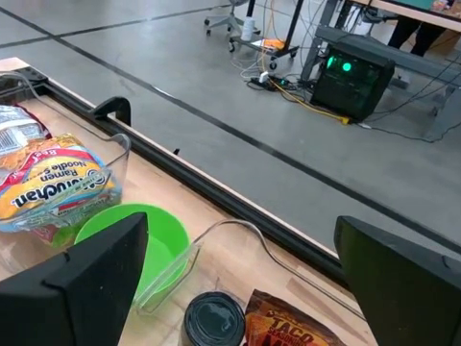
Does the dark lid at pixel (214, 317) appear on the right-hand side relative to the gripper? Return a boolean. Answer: false
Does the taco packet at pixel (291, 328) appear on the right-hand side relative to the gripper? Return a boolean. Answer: true
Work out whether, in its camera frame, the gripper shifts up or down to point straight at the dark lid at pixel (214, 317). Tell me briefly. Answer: Move the hand down.
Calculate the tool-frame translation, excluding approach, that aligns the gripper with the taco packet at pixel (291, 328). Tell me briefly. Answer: Move 5.0 centimeters right and 14.6 centimeters down.
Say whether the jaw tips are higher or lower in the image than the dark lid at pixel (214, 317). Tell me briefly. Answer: In the image, the jaw tips appear higher than the dark lid at pixel (214, 317).
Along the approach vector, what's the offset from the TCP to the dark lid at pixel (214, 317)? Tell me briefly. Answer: The dark lid at pixel (214, 317): 7.6 centimeters.
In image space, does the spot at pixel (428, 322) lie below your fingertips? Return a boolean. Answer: True.
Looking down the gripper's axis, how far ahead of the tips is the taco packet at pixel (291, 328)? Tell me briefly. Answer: 9.2 centimeters in the pointing direction.
